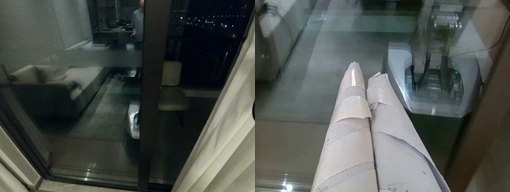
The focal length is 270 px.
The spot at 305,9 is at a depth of 55.4 cm.
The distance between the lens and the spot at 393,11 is 55.8 cm.
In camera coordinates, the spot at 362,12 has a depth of 55.8 cm.
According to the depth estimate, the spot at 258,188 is 105.1 cm from the camera.
